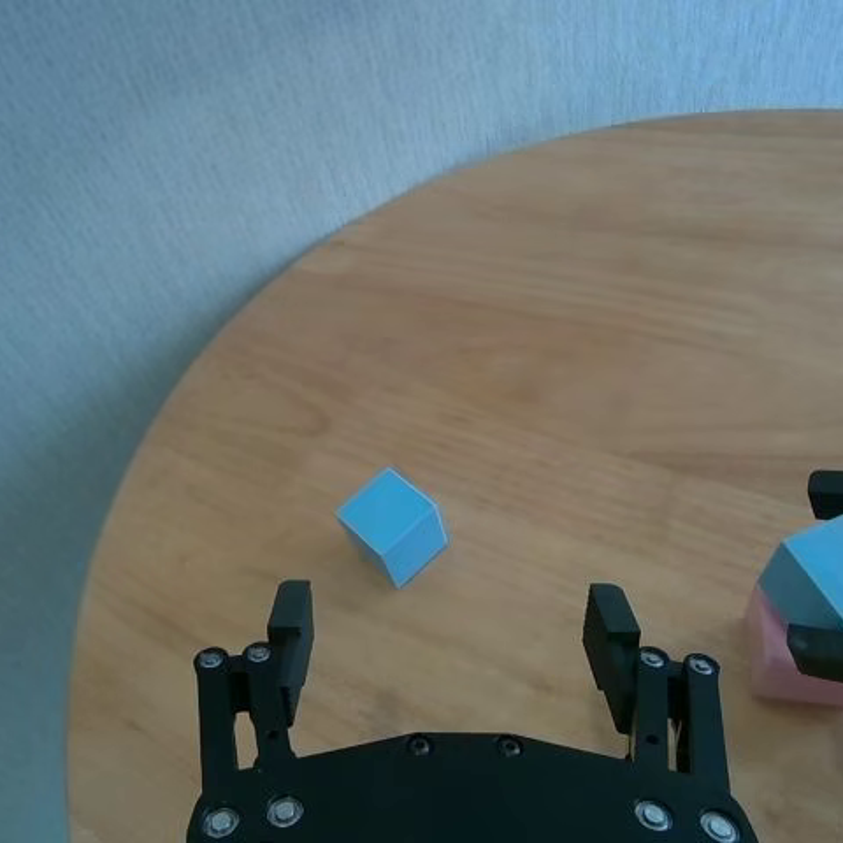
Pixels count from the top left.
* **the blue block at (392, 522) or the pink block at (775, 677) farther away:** The blue block.
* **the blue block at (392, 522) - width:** 3.5 centimetres.
